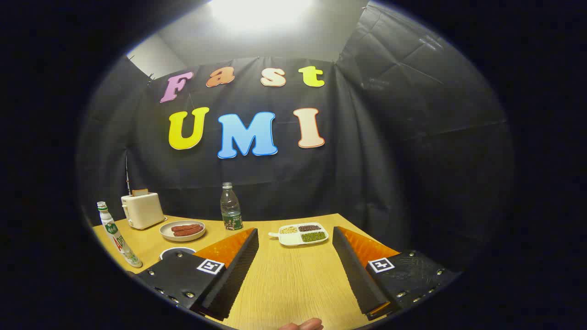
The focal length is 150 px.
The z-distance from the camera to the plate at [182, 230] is 0.397 metres.
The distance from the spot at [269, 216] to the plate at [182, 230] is 0.500 metres.
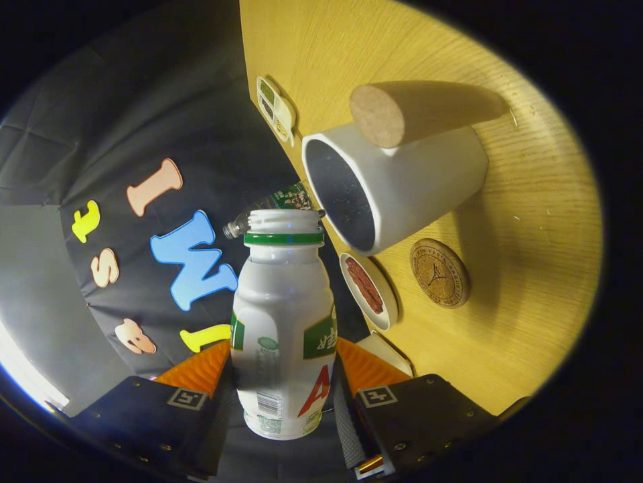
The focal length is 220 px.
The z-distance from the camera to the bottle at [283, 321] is 0.086 metres.
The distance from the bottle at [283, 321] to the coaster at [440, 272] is 0.182 metres.
